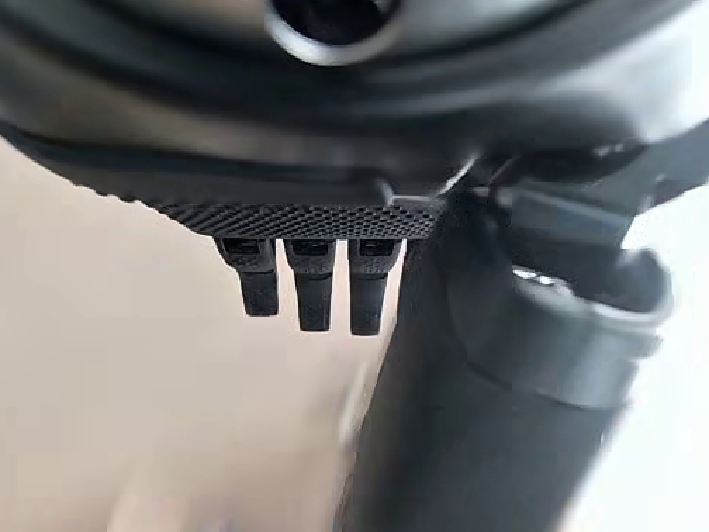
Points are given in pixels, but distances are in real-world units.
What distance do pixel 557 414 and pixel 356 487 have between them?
0.141 feet

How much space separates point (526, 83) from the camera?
1.96 inches

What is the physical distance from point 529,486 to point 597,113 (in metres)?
0.053

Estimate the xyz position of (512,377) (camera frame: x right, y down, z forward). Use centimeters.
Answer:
(2.3, 1.6, 6.0)

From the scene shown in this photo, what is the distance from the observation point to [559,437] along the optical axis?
0.060m

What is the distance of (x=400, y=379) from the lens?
0.230 feet

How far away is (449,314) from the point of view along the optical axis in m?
0.062

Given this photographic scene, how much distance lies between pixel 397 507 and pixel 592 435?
34mm

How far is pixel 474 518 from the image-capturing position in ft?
0.218

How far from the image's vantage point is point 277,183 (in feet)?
0.204

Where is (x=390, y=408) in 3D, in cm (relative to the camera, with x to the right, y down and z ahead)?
(0.6, 2.5, 7.2)

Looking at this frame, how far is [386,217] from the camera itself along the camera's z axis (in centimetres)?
8.0

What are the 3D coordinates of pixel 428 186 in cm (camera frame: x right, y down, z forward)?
(1.1, -1.1, 6.3)

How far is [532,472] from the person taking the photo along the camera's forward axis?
62mm

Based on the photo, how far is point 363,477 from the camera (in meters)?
0.079

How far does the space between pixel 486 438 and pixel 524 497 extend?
1.2 centimetres

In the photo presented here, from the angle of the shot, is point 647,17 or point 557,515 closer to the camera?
point 647,17

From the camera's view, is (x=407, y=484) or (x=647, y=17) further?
(x=407, y=484)

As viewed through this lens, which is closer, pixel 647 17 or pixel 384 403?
pixel 647 17

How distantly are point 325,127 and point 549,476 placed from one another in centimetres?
6.0
